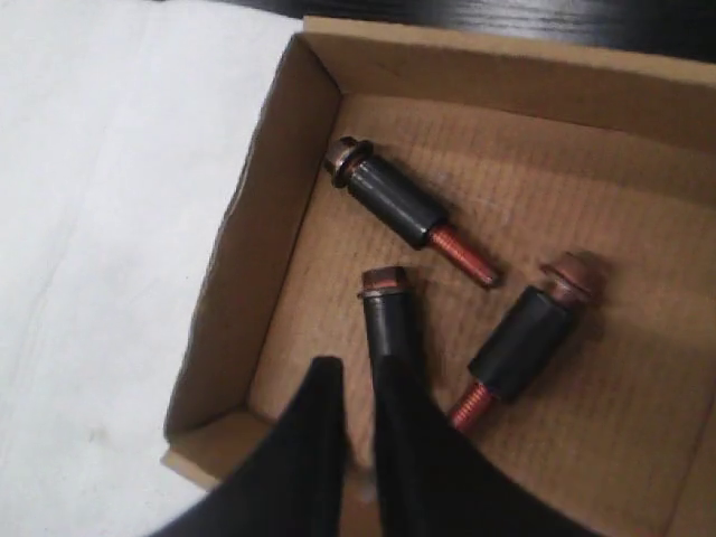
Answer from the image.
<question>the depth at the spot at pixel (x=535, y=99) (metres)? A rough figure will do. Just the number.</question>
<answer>0.18</answer>
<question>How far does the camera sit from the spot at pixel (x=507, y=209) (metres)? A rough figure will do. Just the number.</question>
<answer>0.20</answer>
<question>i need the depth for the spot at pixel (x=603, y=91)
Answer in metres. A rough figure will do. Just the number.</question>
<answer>0.16</answer>
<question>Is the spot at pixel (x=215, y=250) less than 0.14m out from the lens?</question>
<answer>No.</answer>
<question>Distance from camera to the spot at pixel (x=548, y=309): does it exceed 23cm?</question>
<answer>No.</answer>
